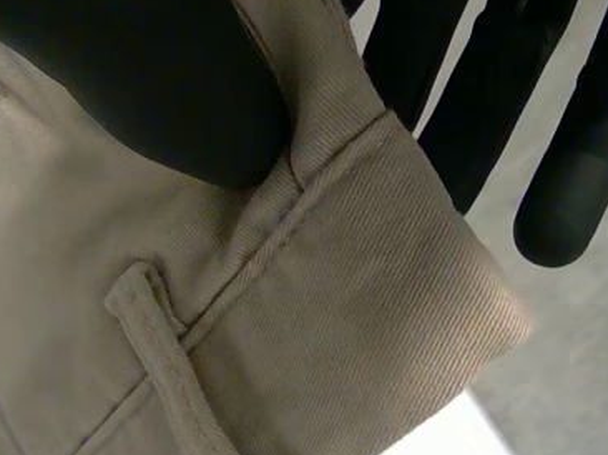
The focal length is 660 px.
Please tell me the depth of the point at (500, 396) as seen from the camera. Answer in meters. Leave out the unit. 0.695
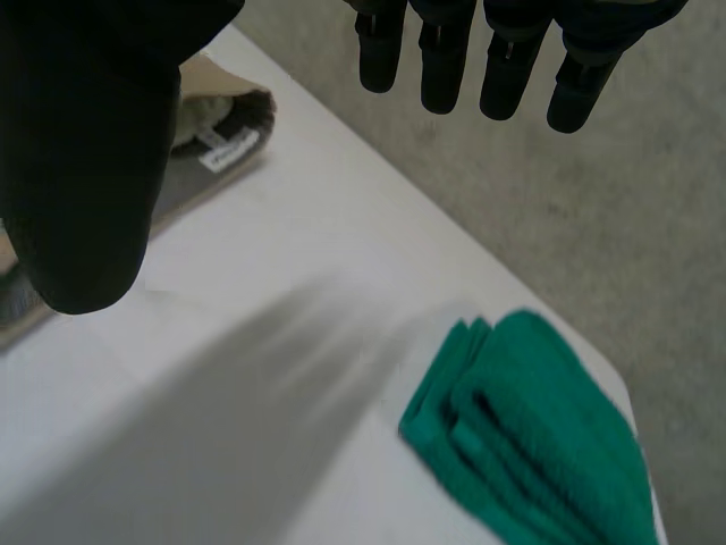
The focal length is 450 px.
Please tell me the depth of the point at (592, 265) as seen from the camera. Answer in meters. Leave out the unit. 0.619
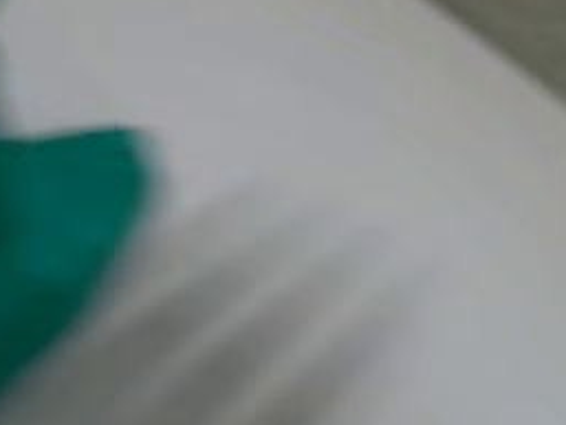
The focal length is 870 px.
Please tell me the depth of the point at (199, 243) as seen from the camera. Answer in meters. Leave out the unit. 0.337
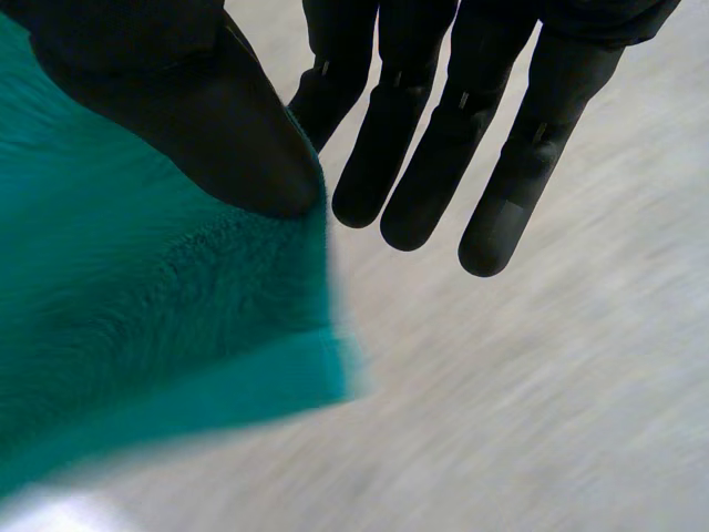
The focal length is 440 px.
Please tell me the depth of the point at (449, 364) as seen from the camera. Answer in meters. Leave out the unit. 0.594
